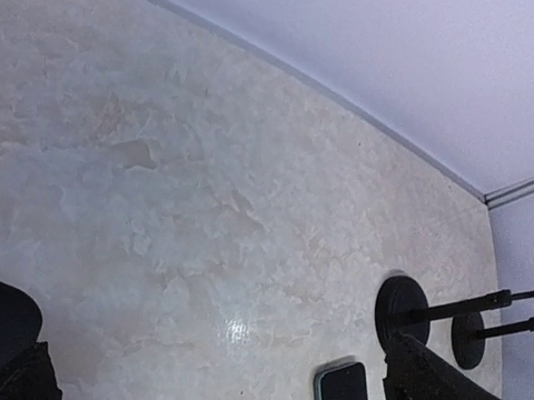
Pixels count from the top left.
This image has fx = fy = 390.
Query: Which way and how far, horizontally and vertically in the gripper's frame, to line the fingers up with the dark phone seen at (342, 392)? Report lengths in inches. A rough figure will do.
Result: 5 inches to the right; 10 inches down
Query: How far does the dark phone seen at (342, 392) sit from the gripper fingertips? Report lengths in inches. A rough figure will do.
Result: 13 inches
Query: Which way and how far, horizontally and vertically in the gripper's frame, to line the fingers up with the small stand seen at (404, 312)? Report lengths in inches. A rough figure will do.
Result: 9 inches to the right; 10 inches down
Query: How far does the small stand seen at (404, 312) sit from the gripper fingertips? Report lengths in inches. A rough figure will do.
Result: 17 inches
